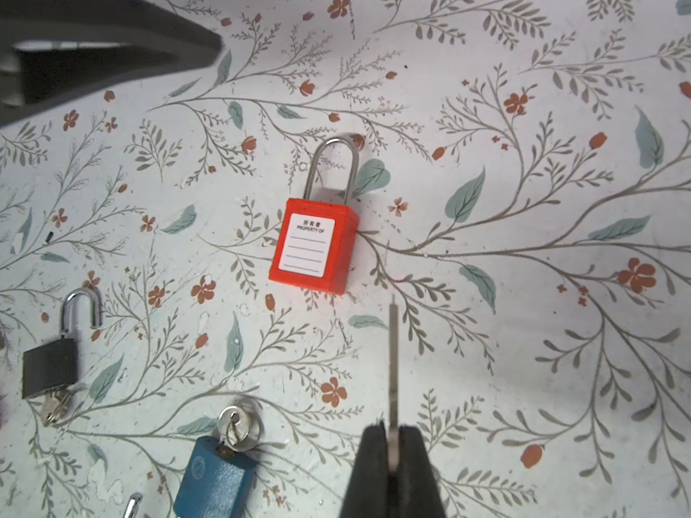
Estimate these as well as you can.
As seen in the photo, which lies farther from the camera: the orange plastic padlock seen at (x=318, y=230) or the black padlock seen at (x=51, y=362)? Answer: The black padlock.
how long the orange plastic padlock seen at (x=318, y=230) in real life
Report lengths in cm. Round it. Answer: 9 cm.
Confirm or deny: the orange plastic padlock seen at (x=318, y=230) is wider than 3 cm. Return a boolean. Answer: True
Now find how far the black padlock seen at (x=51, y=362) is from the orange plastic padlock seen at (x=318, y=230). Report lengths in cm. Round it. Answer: 20 cm.
